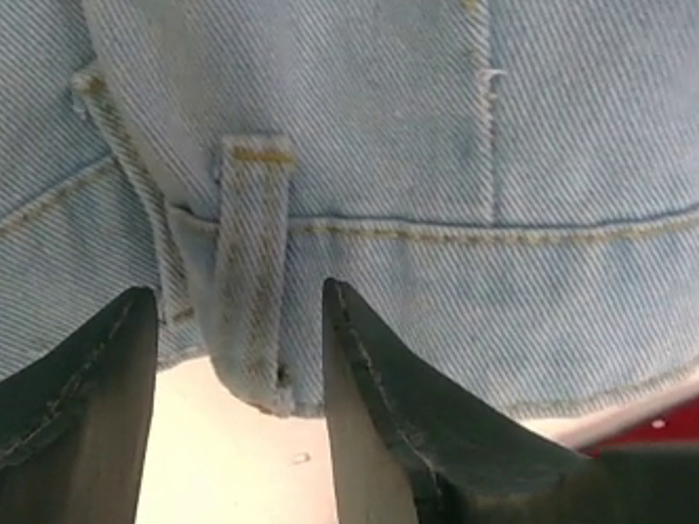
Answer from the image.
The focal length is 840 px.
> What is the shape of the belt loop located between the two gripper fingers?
A narrow, upright strip
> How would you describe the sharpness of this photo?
The photo is somewhat soft, with fine details slightly blurred.
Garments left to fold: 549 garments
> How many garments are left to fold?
There are 549 garments left to fold.
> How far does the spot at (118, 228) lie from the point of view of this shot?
16.6 cm
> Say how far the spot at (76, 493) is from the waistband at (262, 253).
7.3 cm
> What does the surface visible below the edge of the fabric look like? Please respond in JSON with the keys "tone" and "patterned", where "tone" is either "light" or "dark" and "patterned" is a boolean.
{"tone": "light", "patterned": false}
